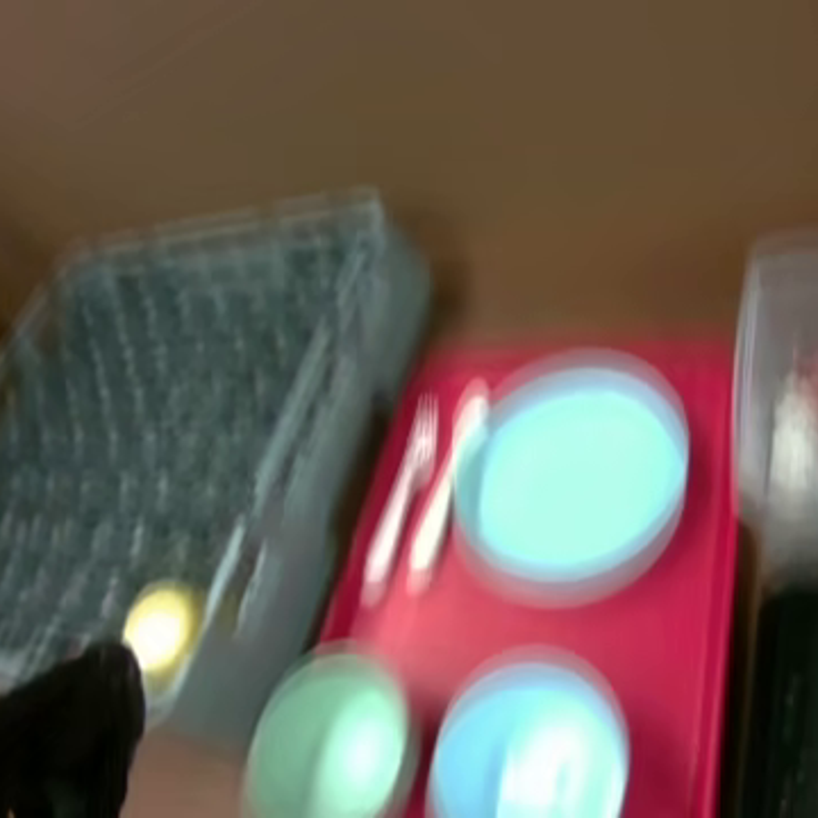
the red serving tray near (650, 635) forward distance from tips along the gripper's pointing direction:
308 mm
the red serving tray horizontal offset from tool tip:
right 101 mm
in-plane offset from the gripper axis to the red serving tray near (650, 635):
right 101 mm, down 268 mm
